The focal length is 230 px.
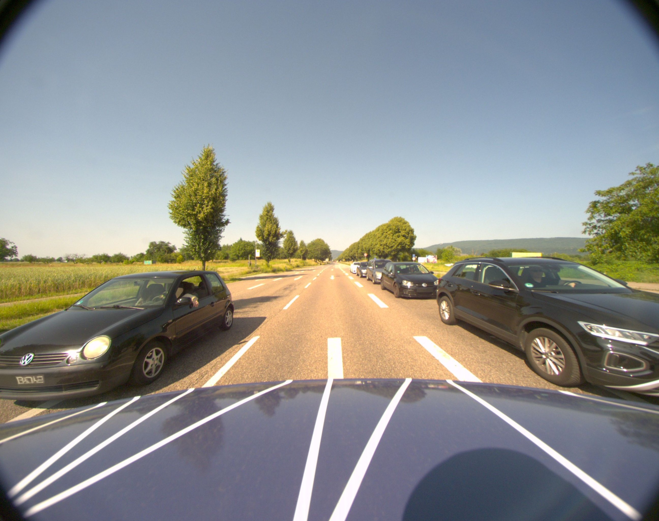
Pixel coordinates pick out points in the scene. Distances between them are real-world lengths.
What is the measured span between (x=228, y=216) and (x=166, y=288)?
16866 mm

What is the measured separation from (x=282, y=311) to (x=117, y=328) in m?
5.07

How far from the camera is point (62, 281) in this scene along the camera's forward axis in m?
14.1

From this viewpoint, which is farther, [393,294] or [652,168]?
[652,168]

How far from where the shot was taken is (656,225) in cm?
2143

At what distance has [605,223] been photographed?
24.4 m

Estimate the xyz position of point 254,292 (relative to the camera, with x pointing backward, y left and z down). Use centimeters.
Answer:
(-1296, 425, 163)

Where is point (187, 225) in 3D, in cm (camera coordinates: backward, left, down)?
(-1763, 1090, -284)

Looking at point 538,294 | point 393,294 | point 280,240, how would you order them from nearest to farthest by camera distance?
point 538,294 < point 393,294 < point 280,240

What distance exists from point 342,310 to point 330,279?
1278 cm

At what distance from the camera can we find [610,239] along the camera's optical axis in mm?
22323

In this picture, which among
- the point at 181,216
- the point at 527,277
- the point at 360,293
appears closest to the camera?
the point at 527,277

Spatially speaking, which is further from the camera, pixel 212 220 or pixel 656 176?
pixel 656 176

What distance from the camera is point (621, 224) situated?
20830 mm

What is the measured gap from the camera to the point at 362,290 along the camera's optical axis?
1259 centimetres

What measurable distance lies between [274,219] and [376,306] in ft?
109

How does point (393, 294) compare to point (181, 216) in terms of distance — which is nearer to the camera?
point (393, 294)

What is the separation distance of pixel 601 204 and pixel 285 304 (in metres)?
35.0

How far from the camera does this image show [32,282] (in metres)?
12.6

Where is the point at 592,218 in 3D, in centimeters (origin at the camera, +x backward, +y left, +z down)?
(-2454, -2772, -467)

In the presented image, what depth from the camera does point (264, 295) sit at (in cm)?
1141

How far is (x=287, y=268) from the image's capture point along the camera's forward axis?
1759 inches

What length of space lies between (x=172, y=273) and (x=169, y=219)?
7357mm
